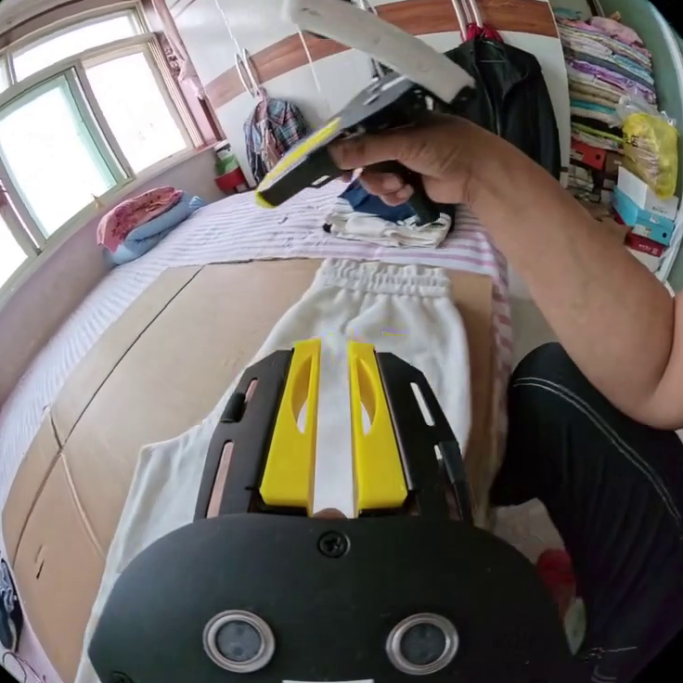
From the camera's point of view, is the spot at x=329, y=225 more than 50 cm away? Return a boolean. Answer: true
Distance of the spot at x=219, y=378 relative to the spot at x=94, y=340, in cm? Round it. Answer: approximately 108 cm
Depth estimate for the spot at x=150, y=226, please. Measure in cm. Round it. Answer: approximately 166 cm
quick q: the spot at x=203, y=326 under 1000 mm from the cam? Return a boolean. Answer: true
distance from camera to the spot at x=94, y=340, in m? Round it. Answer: approximately 0.96 m
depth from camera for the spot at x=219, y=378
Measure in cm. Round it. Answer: approximately 53 cm
